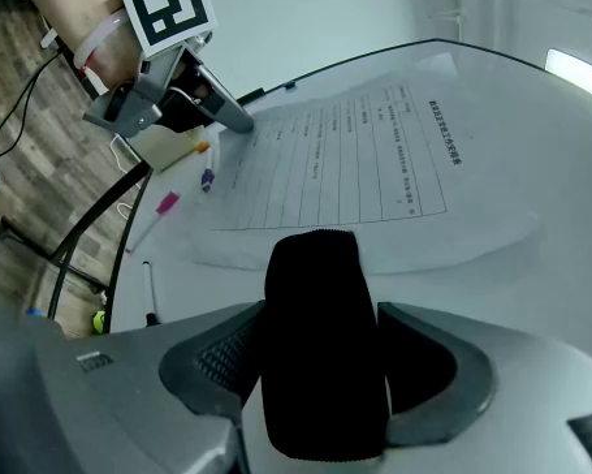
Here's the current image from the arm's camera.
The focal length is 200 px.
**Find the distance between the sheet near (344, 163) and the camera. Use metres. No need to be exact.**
0.17 m

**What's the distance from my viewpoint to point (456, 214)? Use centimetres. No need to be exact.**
11 cm

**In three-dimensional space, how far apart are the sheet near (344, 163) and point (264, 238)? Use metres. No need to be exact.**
0.10 m

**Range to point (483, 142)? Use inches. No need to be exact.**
5 in

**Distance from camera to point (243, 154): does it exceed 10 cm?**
yep

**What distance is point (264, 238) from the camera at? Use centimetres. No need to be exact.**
17 cm

